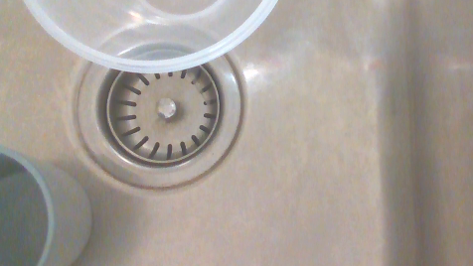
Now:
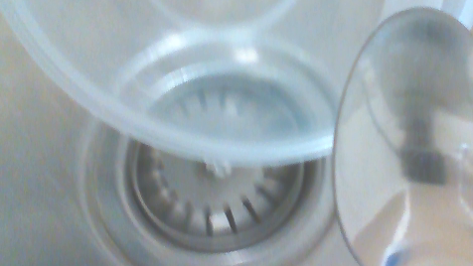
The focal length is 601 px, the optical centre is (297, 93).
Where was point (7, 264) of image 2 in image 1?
[25, 130]
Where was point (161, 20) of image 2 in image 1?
[141, 6]
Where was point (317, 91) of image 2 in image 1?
[231, 69]
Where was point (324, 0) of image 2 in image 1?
[244, 9]
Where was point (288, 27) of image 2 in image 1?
[219, 23]
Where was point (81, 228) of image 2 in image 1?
[69, 120]
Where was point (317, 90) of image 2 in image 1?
[231, 68]
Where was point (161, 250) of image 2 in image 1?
[110, 146]
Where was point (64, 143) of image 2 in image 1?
[72, 68]
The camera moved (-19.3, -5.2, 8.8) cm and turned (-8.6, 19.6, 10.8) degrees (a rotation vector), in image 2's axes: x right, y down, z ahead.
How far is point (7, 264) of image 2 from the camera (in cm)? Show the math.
Match in image 1: (25, 130)
Lens distortion: small
Corrected for the turn = (25, 130) rotated by (8.6, -19.6, -10.8) degrees = (-272, 123)
Parallax in x = -272 - 7 = -279 px
Pixels from centre = -272 - 297 = -569 px
Depth = (focal length * move right - pixels from centre * move ahead) / parallax = (601 * (-19.3) - (-569) * 8.8) / (-279) = (-11599.3 - (-5007.2)) / (-279) = -6592.1 / (-279) = 23.6 cm
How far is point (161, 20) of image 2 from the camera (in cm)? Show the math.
Match in image 1: (141, 6)
Lens distortion: small
Corrected for the turn = (141, 6) rotated by (8.6, -19.6, -10.8) degrees = (-148, -53)
Parallax in x = -148 - 161 = -309 px
Pixels from centre = -148 - 297 = -445 px
Depth = (focal length * move right - pixels from centre * move ahead) / parallax = (601 * (-19.3) - (-445) * 8.8) / (-309) = (-11599.3 - (-3916)) / (-309) = -7683.3 / (-309) = 24.9 cm
